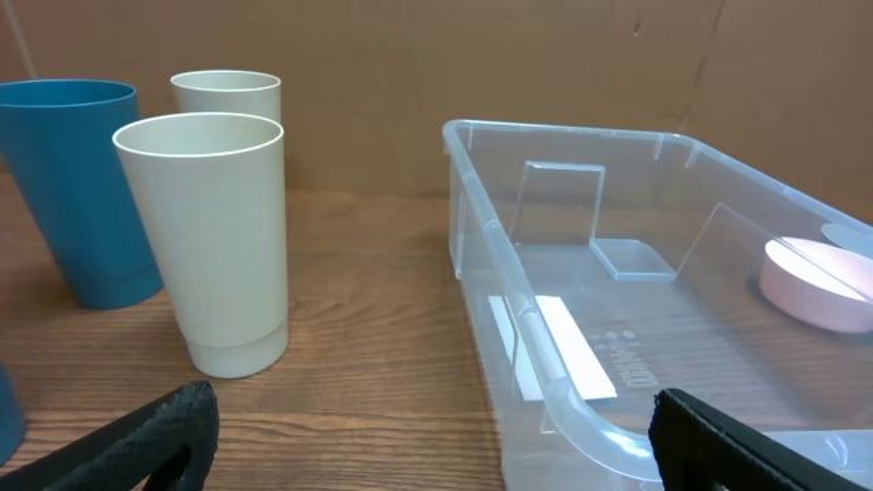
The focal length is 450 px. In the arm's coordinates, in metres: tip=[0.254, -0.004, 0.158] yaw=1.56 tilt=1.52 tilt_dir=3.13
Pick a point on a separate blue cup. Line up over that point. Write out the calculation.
Separate blue cup: at (62, 115)
Where the gripper would land: below the image
Error right in the image ≈ -0.240 m
Error up in the image ≈ 0.215 m
Image right, in the arm's axes = (cos(yaw), sin(yaw)) = (cos(1.56), sin(1.56)) = (0.011, 1.000)
Image up, in the arm's axes = (-sin(yaw), cos(yaw)) = (-1.000, 0.011)
Move = error right × image right + error up × image up = -0.240 × (0.011, 1.000) + 0.215 × (-1.000, 0.011) = (-0.218, -0.238) m
Goal = tip + move = (0.254, -0.004) + (-0.218, -0.238) = (0.036, -0.242) m
Distance to move = √((-0.218)² + (-0.238)²) = 0.323 m
Lined up before moving (within 0.02 m)? 0.323 ≥ 0.02, so no
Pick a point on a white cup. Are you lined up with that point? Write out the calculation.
White cup: at (201, 157)
Where the gripper would land: below the image
Error right in the image ≈ -0.121 m
Error up in the image ≈ 0.150 m
Image right, in the arm's axes = (cos(yaw), sin(yaw)) = (cos(1.56), sin(1.56)) = (0.011, 1.000)
Image up, in the arm's axes = (-sin(yaw), cos(yaw)) = (-1.000, 0.011)
Move = error right × image right + error up × image up = -0.121 × (0.011, 1.000) + 0.150 × (-1.000, 0.011) = (-0.151, -0.119) m
Goal = tip + move = (0.254, -0.004) + (-0.151, -0.119) = (0.103, -0.123) m
Distance to move = √((-0.151)² + (-0.119)²) = 0.192 m
Lined up (within 0.02 m)? 0.192 ≥ 0.02, so no
